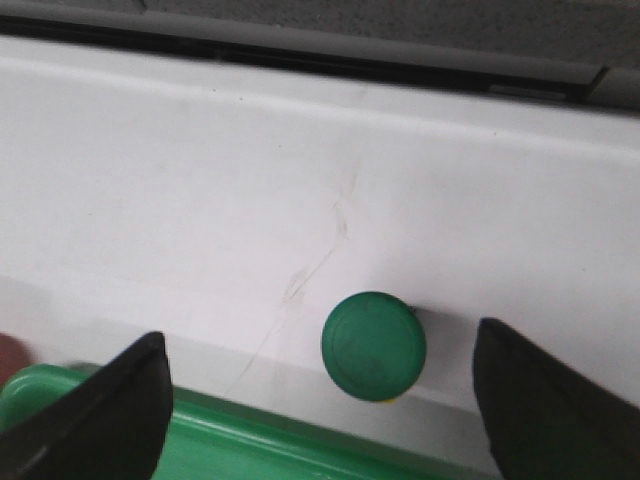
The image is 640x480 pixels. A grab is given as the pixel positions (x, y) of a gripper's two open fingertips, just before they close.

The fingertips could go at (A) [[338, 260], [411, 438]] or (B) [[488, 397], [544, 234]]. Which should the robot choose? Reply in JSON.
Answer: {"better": "A", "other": "misses"}

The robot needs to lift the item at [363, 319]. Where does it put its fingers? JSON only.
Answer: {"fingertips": [[347, 276], [405, 418]]}

